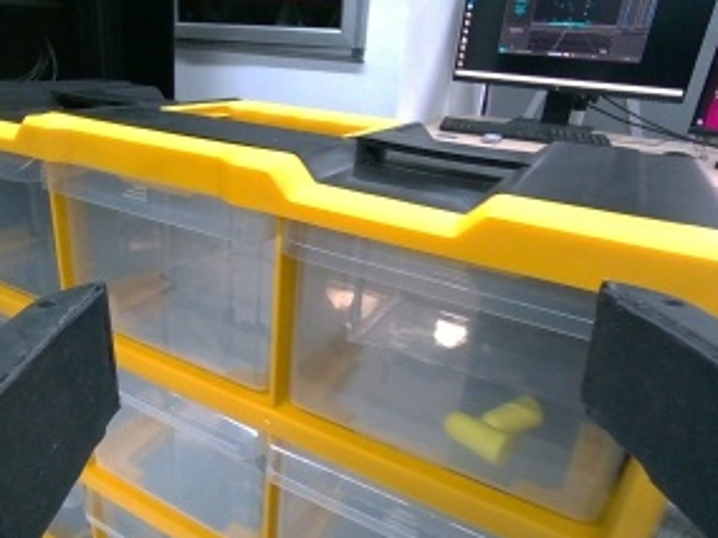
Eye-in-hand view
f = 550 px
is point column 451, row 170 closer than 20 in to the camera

yes

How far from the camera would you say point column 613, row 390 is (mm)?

approx. 97 mm

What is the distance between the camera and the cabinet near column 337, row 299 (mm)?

approx. 191 mm

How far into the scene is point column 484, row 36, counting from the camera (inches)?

approx. 62.4 in

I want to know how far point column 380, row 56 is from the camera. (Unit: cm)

approx. 130.1 cm

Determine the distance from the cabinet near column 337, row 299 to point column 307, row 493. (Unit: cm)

approx. 8.4 cm

